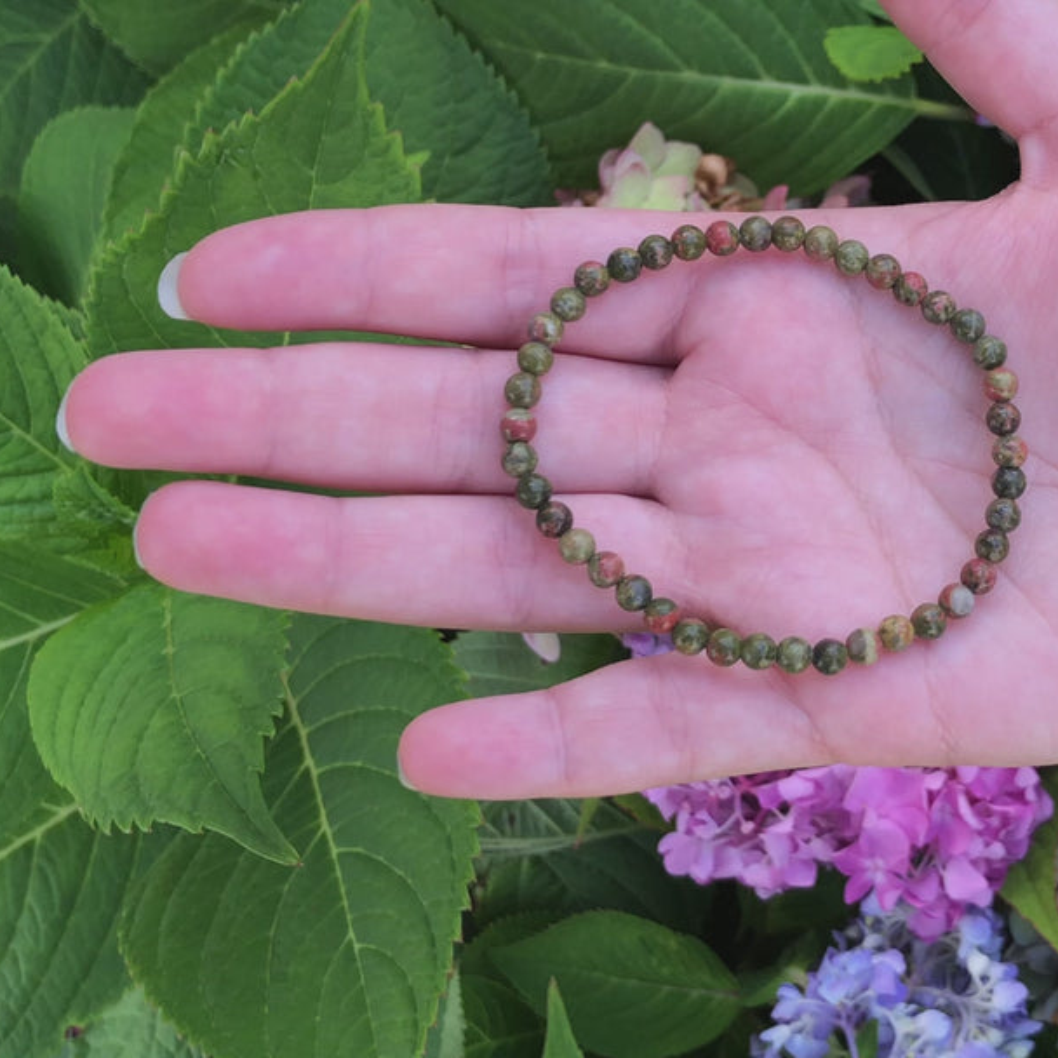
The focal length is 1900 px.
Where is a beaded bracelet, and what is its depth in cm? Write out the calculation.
Pixel: (639, 585)
Edge pixels: (519, 362), (1015, 524)
Apparent size = √((1015 − 519)² + (524 − 362)²) = 522 px
Actual size ≈ 7.4 cm
Depth = focal length × actual size ÷ apparent size = 1900 × 7.4 ÷ 522 = 26.9 cm
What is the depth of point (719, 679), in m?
0.264
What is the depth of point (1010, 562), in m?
0.275
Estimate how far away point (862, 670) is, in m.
0.265
